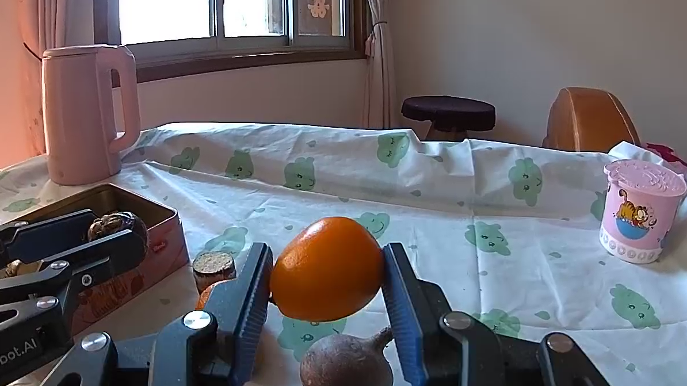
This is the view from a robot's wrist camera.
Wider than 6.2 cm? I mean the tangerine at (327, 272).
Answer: No
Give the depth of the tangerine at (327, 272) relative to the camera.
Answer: 101 mm
